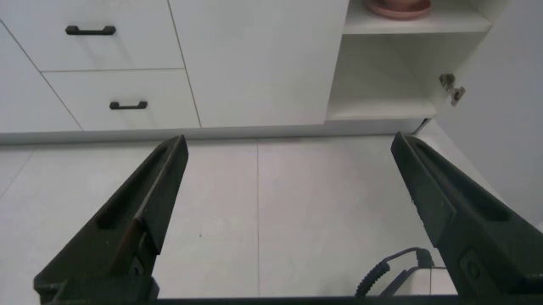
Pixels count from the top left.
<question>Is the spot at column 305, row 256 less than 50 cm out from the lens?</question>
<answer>No.</answer>
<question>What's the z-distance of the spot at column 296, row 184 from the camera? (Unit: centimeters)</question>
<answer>Depth: 88.9 cm.</answer>
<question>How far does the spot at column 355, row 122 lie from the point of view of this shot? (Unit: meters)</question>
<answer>I'd say 0.979 m.</answer>
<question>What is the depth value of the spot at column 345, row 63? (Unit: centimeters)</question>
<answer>110.2 cm.</answer>
